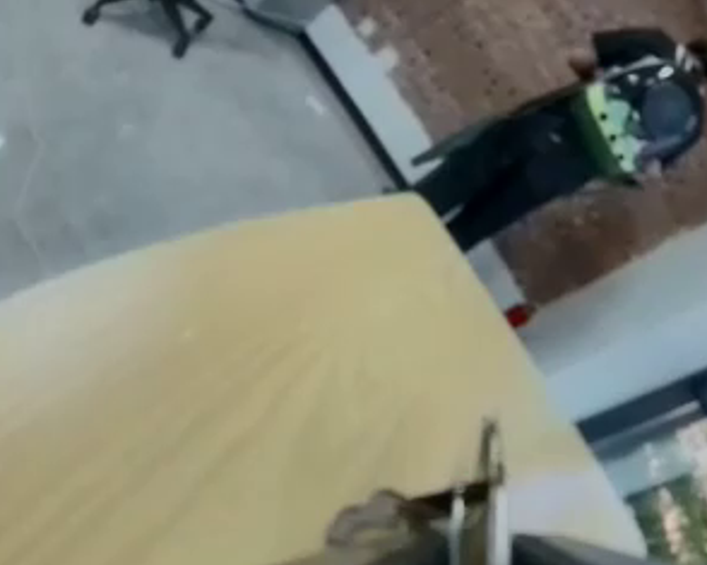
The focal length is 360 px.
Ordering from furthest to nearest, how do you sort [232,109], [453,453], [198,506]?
[232,109] → [453,453] → [198,506]

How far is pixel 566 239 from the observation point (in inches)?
81.50

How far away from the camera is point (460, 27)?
212.5 centimetres

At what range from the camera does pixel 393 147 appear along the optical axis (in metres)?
2.52

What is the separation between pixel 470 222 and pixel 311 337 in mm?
1384

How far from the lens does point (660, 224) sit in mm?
1750

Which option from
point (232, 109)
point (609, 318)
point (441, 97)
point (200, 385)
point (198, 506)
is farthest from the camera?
point (441, 97)

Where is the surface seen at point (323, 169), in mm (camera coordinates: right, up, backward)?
(-166, 581, -1945)

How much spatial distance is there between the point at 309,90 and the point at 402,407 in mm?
2532

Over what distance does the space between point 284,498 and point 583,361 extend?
137.7cm

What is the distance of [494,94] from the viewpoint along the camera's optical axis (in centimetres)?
212.6

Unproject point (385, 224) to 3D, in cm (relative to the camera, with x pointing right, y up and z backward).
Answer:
(2.5, 4.6, -29.6)

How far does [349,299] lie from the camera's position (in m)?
0.20

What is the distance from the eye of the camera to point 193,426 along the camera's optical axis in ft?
0.36

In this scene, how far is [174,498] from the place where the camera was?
91mm

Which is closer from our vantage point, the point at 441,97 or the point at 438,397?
the point at 438,397

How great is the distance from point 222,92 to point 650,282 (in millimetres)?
2182

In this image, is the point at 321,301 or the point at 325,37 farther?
the point at 325,37

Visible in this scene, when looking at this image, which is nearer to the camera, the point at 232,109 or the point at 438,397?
the point at 438,397

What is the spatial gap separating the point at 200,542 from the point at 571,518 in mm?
307

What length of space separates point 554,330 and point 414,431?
1.79 metres

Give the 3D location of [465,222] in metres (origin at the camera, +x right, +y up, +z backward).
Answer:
(0.444, 0.258, -1.451)

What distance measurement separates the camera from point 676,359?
95.7 cm
